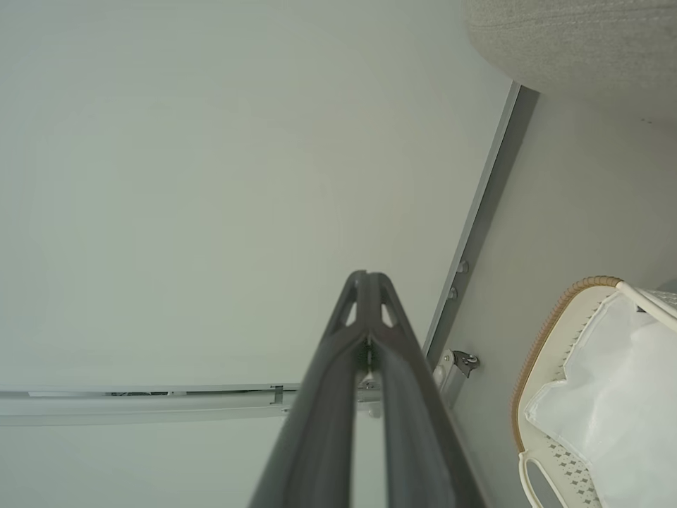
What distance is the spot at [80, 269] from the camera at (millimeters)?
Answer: 719 millimetres
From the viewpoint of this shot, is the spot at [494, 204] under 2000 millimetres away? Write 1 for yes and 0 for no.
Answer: 1
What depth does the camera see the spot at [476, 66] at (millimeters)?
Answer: 639 millimetres
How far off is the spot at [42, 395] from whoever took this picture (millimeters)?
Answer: 869 millimetres
